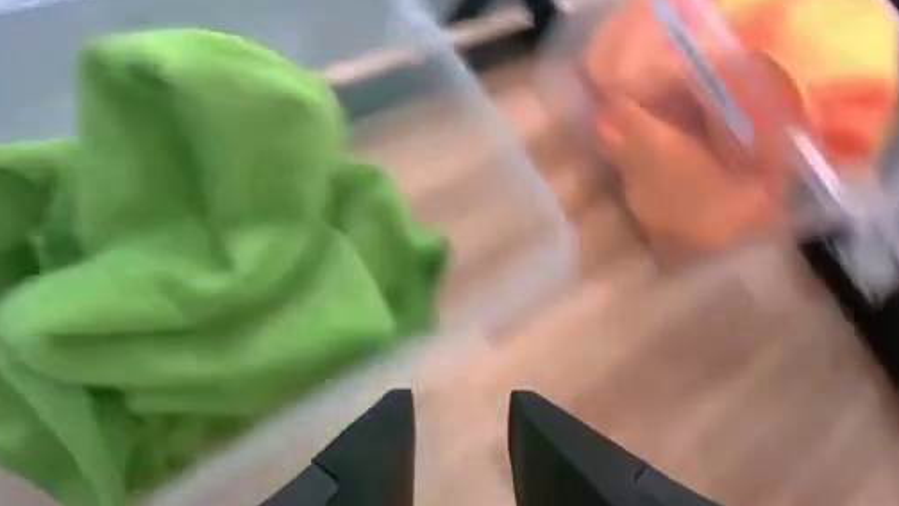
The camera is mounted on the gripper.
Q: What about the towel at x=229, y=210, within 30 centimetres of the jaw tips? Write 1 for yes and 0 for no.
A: 1
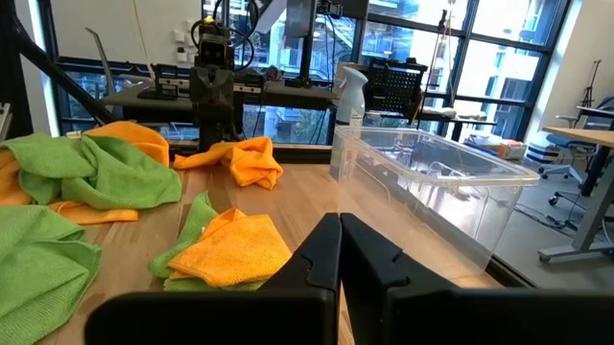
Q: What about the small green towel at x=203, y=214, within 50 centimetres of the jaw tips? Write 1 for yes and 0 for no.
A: 1
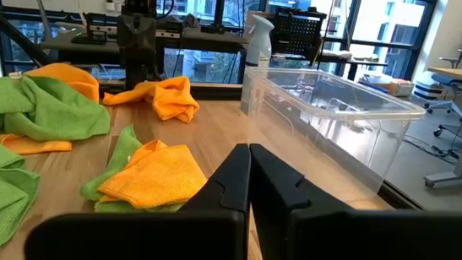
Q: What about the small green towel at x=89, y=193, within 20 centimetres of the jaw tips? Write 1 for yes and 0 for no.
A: 0
